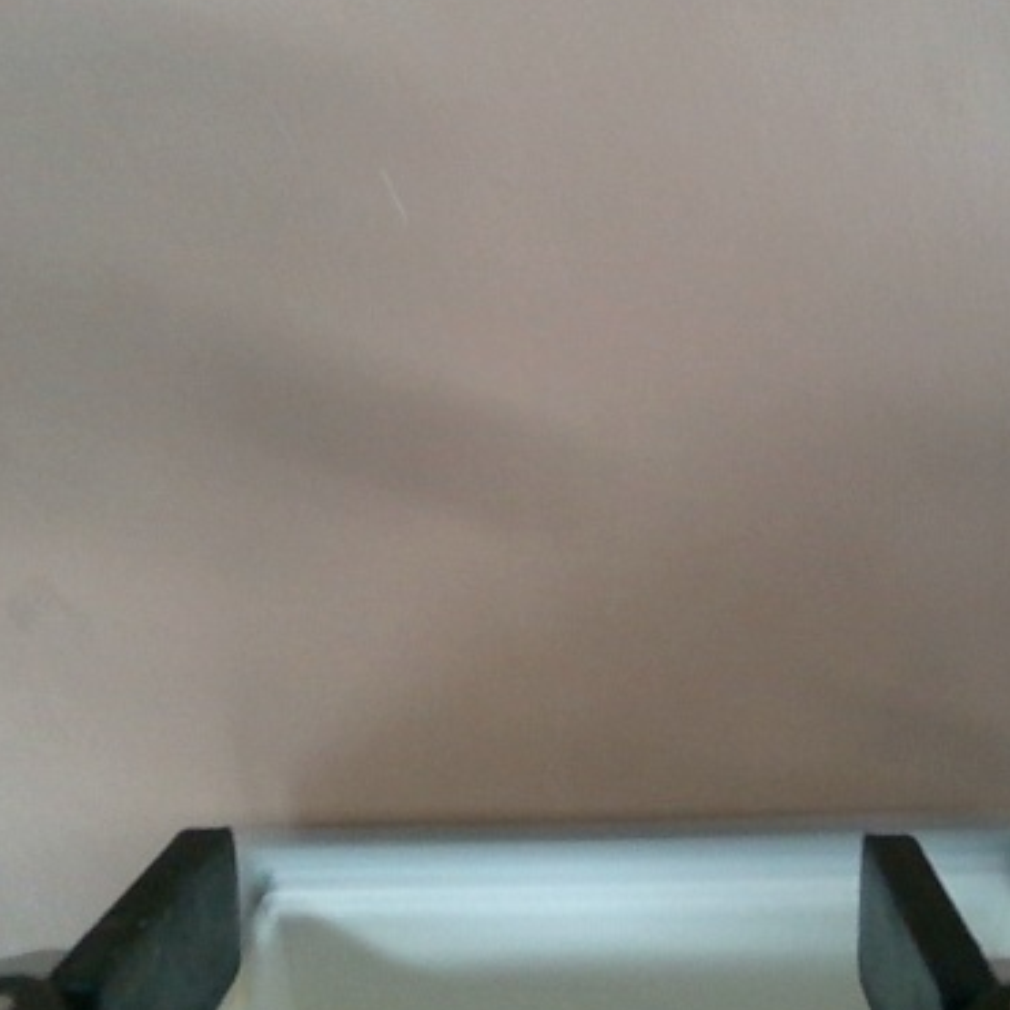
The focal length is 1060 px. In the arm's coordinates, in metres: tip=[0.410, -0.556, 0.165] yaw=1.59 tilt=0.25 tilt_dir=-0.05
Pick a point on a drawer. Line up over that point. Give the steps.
Drawer: pixel (661, 929)
Where the gripper would land: (588, 505)
Offset right in the picture ≈ 0.021 m
Offset up in the picture ≈ -0.149 m
Picture right, in the arm's axes = (cos(yaw), sin(yaw)) = (cos(1.59), sin(1.59)) = (-0.019, 1.000)
Picture up, in the arm's axes = (-sin(yaw), cos(yaw)) = (-1.000, -0.019)
Move = offset right × picture right + offset up × picture up = 0.021 × (-0.019, 1.000) + (-0.149) × (-1.000, -0.019) = (0.149, 0.024) m
Target = tip + move = (0.410, -0.556) + (0.149, 0.024) = (0.559, -0.532) m
Length of the move = √(0.149² + 0.024²) = 0.151 m
Lined up to begin with (within 0.02 m)? 0.151 ≥ 0.02, so no
